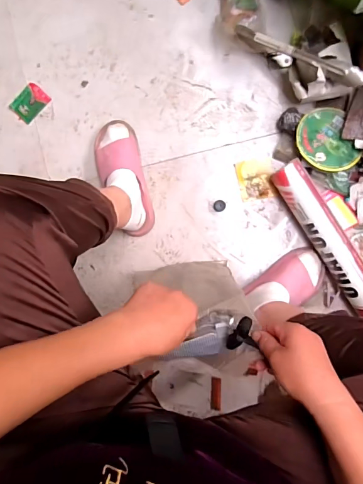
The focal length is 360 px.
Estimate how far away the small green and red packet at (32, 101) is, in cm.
81.2
